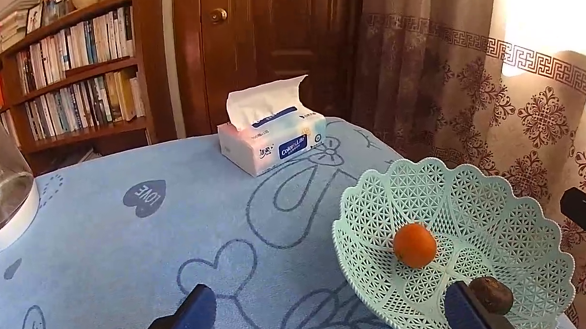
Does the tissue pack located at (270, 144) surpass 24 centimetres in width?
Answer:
no
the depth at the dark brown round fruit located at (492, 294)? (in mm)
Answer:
approx. 202 millimetres
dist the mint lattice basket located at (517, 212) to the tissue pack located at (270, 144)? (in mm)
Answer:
approx. 296 millimetres
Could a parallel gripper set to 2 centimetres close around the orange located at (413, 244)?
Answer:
no
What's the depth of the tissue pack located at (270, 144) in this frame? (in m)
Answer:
approx. 0.360 metres
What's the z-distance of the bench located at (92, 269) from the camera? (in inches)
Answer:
approx. 8.9 inches
